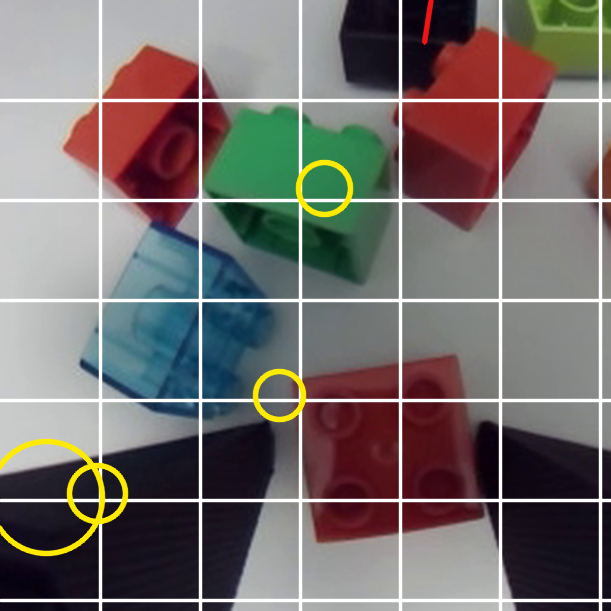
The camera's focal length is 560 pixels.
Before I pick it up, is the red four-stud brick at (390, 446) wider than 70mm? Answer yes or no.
no
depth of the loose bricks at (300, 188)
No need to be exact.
98mm
